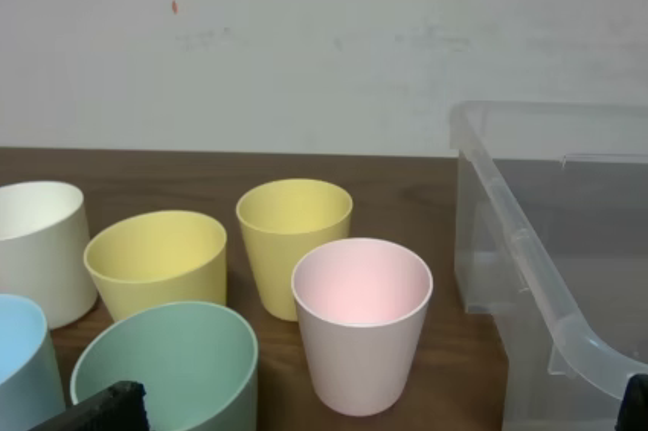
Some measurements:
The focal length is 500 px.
<question>In the camera's image, would moving the pink cup at x=362, y=276 straight to the right head it toward the mint cup at x=182, y=349?</question>
<answer>no</answer>
<question>Suppose the arm on whichever side of the frame is closer handles the mint cup at x=182, y=349. Is that the left-side arm?</question>
<answer>yes</answer>
<question>Measuring distance in pixels from the image's bottom edge, which of the mint cup at x=182, y=349 or the pink cup at x=362, y=276 is farther?</question>
<answer>the pink cup</answer>
